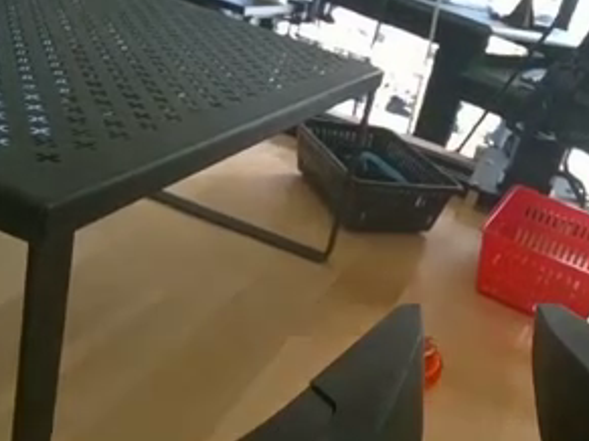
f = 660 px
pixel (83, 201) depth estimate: 19 centimetres
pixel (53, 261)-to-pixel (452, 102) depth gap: 105 centimetres
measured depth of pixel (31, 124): 22 centimetres
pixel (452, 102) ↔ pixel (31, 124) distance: 111 centimetres
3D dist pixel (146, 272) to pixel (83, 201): 27 centimetres
